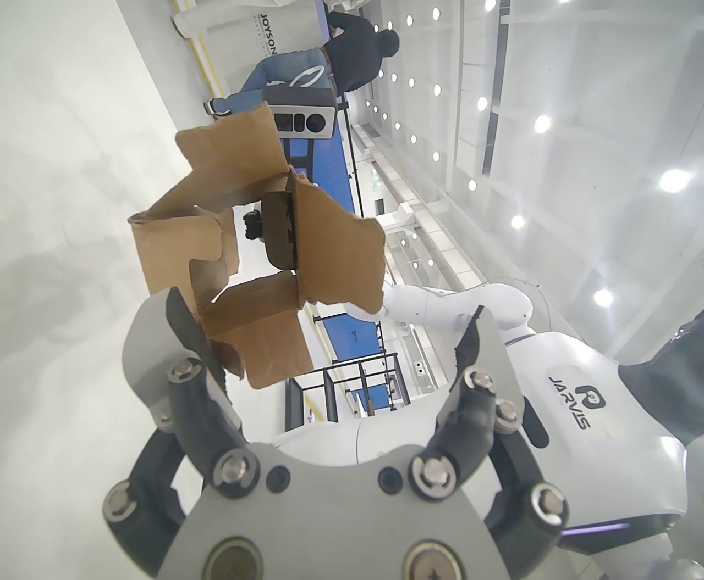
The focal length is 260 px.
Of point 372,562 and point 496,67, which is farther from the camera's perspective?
point 496,67

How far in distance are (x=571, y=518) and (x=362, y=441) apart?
0.950 ft

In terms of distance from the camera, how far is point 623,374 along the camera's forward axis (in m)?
0.342

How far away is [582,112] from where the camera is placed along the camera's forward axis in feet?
8.056

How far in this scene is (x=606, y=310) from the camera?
9.581ft

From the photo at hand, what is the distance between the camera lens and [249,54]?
219.1 centimetres

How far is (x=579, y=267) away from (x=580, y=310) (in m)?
0.587

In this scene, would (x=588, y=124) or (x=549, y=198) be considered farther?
(x=549, y=198)

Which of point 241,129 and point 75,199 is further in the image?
point 75,199

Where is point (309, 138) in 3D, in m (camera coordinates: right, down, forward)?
(-0.026, -0.152, 0.252)

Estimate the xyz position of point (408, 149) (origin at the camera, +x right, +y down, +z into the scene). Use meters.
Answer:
(1.599, -3.232, 5.760)

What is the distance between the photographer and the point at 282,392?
7.945ft

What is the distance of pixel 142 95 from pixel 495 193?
4710 millimetres

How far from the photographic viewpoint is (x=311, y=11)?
2.027m

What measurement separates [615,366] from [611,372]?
0.033 metres

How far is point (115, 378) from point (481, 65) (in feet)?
16.380

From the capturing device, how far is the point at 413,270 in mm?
5749

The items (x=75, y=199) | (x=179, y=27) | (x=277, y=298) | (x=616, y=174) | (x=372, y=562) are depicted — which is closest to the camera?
(x=372, y=562)

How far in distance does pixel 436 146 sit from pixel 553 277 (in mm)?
3097

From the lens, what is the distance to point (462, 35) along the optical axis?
343.8 cm

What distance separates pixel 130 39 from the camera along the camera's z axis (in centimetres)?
35.7

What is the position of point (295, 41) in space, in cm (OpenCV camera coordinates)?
(-35.3, -219.5, 215.5)

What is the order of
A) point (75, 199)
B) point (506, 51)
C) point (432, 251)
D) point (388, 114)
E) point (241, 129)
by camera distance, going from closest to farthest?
point (241, 129) < point (75, 199) < point (506, 51) < point (432, 251) < point (388, 114)
